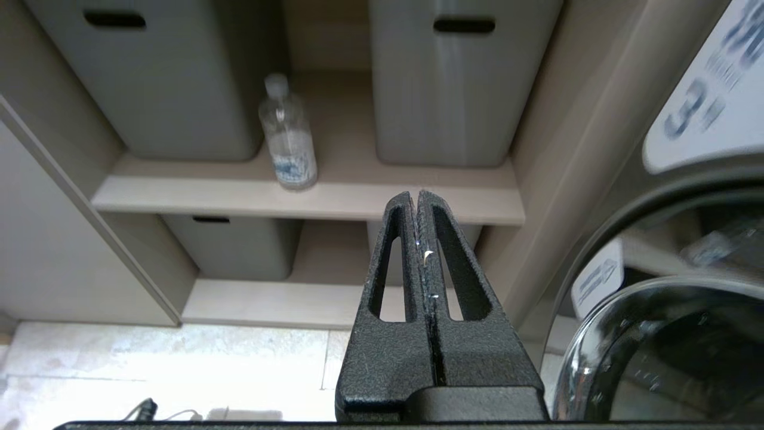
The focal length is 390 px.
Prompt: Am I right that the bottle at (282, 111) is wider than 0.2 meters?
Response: No

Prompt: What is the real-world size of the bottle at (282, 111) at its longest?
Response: Approx. 0.193 meters

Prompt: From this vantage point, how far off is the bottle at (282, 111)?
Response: Approx. 0.568 meters

